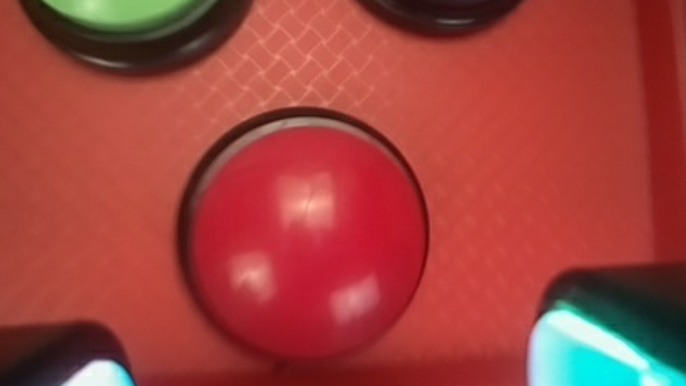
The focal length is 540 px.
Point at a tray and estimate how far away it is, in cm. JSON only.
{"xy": [15, 176], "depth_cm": 18.5}
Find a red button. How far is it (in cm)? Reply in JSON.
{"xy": [304, 230], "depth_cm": 15.7}
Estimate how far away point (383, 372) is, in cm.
19.4
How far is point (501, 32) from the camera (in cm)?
21.5
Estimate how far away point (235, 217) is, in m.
0.16
